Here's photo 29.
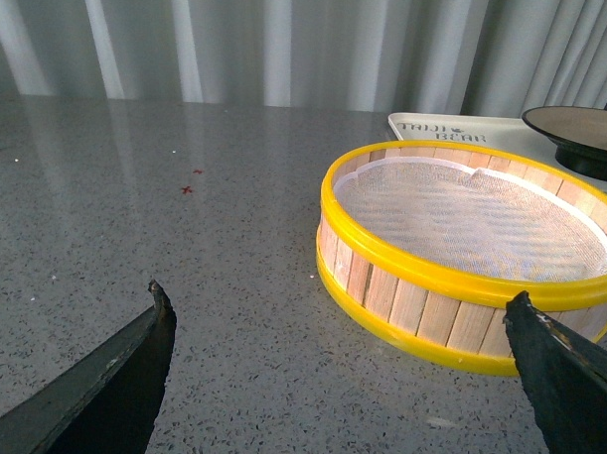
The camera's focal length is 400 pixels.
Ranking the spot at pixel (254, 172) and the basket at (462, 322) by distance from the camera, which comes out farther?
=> spot at pixel (254, 172)
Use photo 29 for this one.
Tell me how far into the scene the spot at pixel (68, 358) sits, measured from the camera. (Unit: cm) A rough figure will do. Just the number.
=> 23
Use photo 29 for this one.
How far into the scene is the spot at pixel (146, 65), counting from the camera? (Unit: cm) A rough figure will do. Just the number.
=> 69
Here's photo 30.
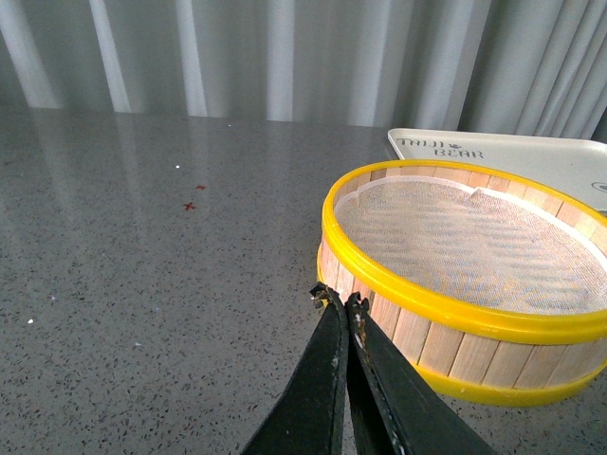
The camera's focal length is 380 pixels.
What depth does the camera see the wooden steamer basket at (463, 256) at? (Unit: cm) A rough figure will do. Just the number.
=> 30
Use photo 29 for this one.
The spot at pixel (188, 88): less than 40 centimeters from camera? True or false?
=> False
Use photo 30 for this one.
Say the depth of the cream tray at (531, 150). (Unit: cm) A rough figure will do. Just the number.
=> 64
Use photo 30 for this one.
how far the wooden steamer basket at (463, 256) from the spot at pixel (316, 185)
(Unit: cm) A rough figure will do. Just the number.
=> 21
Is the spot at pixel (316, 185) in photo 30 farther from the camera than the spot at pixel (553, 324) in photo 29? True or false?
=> True
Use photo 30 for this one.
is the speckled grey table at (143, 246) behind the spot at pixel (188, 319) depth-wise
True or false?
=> True
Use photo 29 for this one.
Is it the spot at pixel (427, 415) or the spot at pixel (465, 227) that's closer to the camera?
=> spot at pixel (427, 415)
